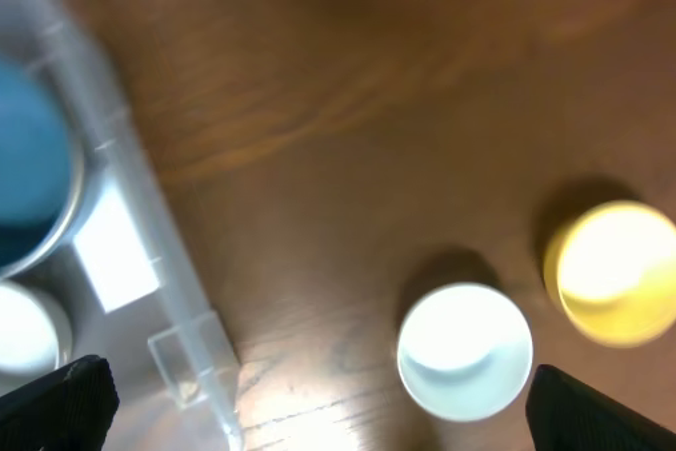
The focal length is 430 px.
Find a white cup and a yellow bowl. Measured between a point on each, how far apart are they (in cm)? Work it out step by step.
White cup: at (466, 338), depth ~ 42.1 cm
Yellow bowl: at (616, 259), depth ~ 41.7 cm
Gap across the image ~ 16.5 cm
Depth gap = 42.1 - 41.7 = 0.4 cm
Distance = sqrt(gap across the image**2 + depth gap**2) = sqrt(16.5**2 + 0.4**2) = 16.5 cm
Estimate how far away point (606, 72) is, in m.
0.412
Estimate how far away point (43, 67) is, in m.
0.390
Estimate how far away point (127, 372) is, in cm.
41.5
